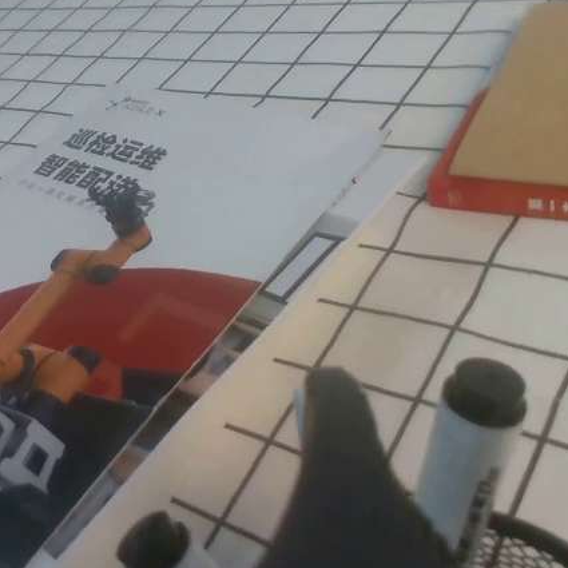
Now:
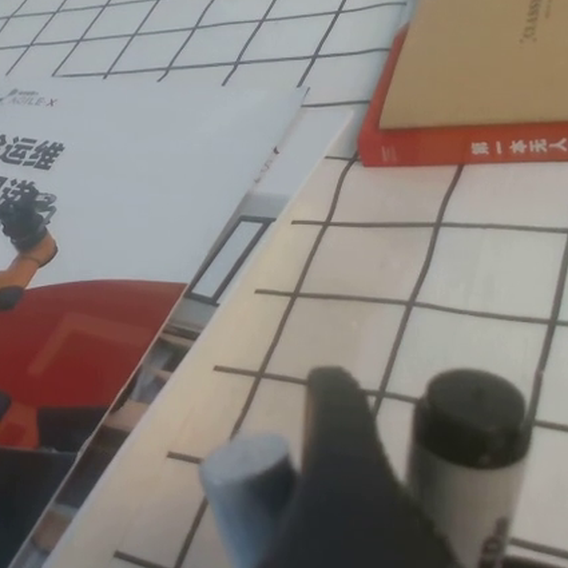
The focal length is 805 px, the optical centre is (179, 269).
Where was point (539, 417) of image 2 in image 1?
[551, 436]
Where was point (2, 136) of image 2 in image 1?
[113, 136]
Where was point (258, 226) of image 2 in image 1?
[329, 243]
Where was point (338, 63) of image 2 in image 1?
[420, 112]
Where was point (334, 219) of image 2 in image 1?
[397, 248]
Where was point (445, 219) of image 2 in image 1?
[496, 261]
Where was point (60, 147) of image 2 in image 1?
[163, 153]
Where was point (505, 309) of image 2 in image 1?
[536, 344]
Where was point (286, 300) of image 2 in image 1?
[345, 310]
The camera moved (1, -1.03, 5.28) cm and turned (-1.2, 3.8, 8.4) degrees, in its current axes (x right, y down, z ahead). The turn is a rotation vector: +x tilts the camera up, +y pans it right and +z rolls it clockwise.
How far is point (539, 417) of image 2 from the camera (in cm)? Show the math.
In image 1: (551, 436)
Lens distortion: small
With the camera's turn undone = (551, 436) rotated by (1.2, -3.8, -8.4) degrees = (505, 364)
Parallax in y = 364 - 417 = -53 px
Pixels from centre = 364 - 269 = 95 px
Depth = (focal length * move down - pixels from centre * move ahead) / parallax = (805 * (-1.03) - 95 * 5.28) / (-53) = (-829.15 - 501.6) / (-53) = -1330.75 / (-53) = 25.1 cm
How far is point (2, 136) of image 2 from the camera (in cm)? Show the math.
In image 1: (113, 136)
Lens distortion: small
With the camera's turn undone = (113, 136) rotated by (1.2, -3.8, -8.4) degrees = (38, 133)
Parallax in x = 38 - 2 = 36 px
Pixels from centre = 38 - 179 = -141 px
Depth = (focal length * move right - pixels from centre * move ahead) / parallax = (805 * 1 - (-141) * 5.28) / 36 = (805 - (-744.48)) / 36 = 1549.48 / 36 = 43.0 cm
